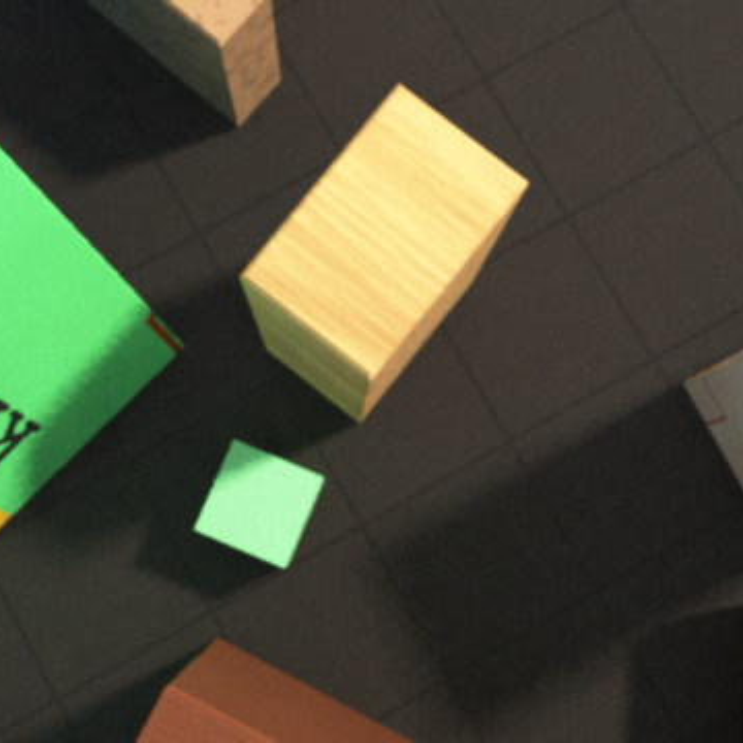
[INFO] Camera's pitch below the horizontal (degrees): 82
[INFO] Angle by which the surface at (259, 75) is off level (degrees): 90
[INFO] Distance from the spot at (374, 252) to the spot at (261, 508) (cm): 7.6
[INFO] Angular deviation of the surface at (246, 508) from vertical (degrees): 90
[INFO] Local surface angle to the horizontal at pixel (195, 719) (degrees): 0
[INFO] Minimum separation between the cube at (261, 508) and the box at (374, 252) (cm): 1.6
